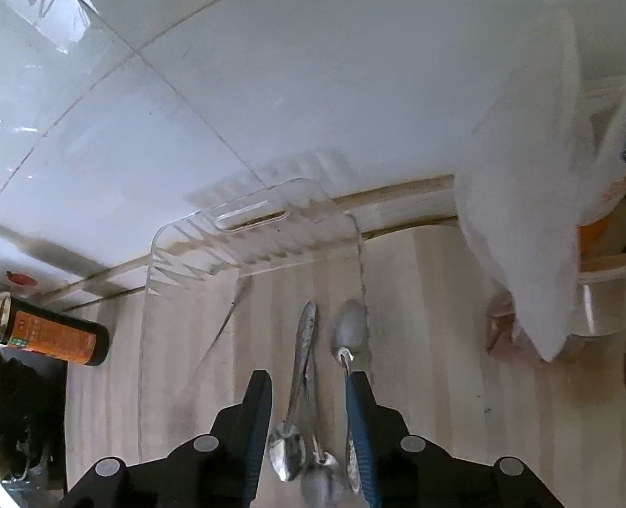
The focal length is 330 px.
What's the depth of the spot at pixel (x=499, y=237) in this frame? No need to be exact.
Close to 17 centimetres.
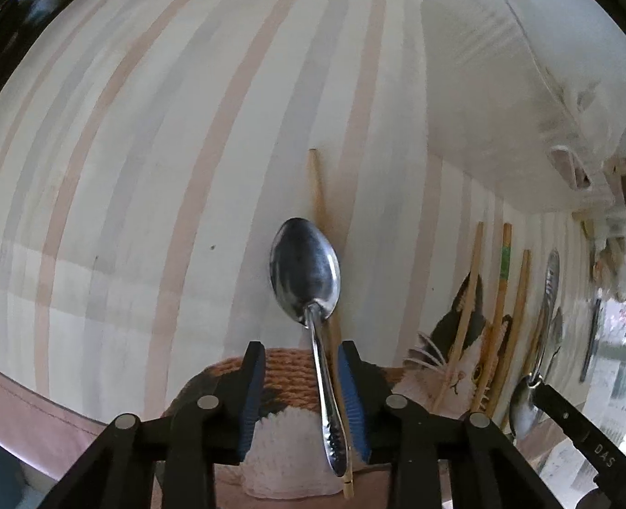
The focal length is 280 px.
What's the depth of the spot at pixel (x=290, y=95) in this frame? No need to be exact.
Close to 18 centimetres.
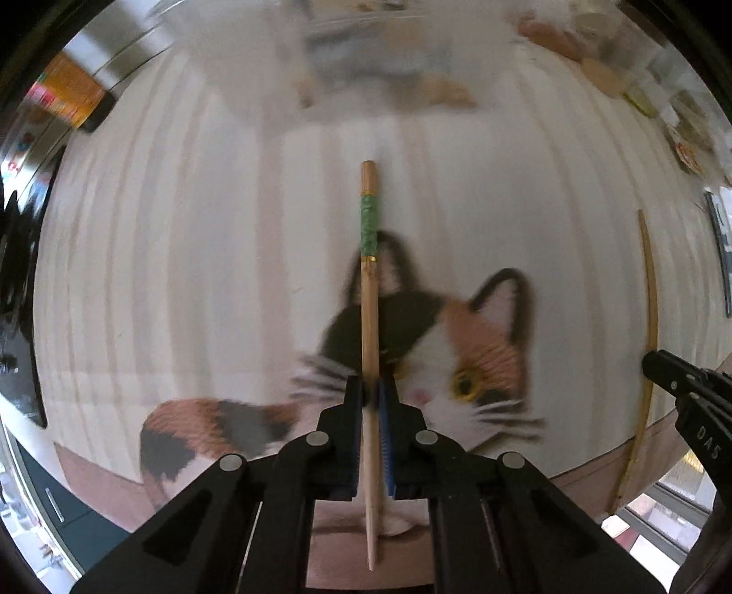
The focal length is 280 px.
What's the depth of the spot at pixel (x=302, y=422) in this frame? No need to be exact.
Close to 14 centimetres.
